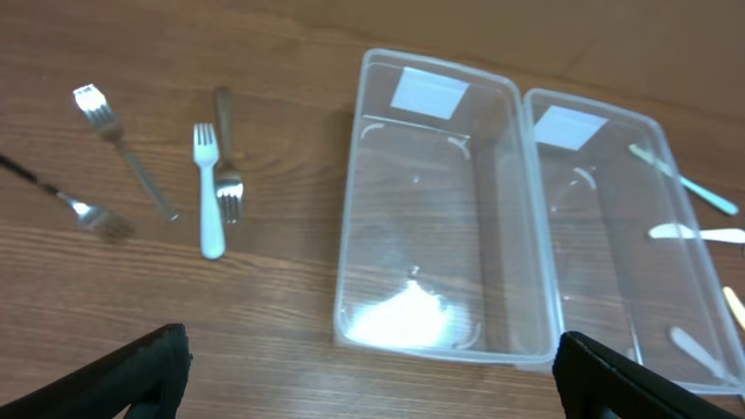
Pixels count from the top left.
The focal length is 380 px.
Must the jaws be moved left so they line up with the white plastic fork near (205,140)? Yes or no?
Answer: Yes
Must the jaws be moved left so they line up with the pale utensil near (99,220)? Yes or no?
Answer: Yes
What distance along the pointing axis separates the jaws from the pale utensil near (99,220) in inches? Number only.
Answer: 9.9
gripper pushed 6 inches where it points... still short of the white plastic fork near (205,140)? Yes or no?
Answer: Yes
